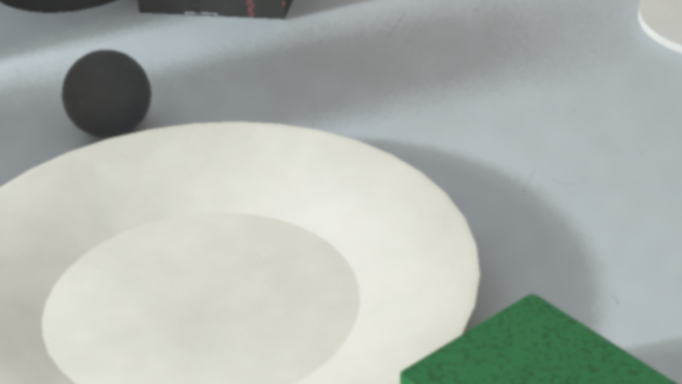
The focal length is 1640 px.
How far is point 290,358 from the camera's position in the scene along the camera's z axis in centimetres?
60.5

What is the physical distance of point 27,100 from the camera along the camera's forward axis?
0.77 m

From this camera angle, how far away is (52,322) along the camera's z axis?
0.63 meters

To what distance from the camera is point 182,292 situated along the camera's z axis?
0.64 m

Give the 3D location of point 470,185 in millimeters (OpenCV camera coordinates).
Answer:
(55, -3, 699)

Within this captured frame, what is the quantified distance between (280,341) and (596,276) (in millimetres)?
128

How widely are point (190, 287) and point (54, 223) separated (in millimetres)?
69

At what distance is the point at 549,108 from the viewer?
2.449 ft

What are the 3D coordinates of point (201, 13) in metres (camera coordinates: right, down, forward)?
(-0.071, -0.090, 0.834)

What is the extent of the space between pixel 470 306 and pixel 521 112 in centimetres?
16.8

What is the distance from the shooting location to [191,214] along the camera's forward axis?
26.93 inches

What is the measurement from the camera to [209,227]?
0.68 m

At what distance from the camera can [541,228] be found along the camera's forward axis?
67.0cm
